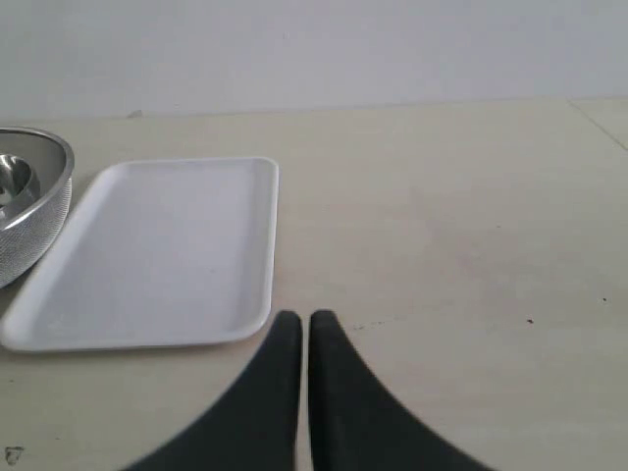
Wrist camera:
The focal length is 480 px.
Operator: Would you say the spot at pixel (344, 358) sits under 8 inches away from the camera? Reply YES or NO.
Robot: YES
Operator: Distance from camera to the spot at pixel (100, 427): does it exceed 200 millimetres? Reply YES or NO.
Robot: YES
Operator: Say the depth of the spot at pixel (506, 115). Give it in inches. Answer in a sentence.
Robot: Relative to the camera, the spot at pixel (506, 115) sits at a depth of 25.0 inches.
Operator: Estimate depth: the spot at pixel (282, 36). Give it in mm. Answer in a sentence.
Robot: The distance from the camera to the spot at pixel (282, 36) is 615 millimetres.
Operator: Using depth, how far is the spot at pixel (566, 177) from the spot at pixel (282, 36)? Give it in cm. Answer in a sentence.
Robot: distance from the spot at pixel (566, 177) to the spot at pixel (282, 36) is roughly 37.1 centimetres
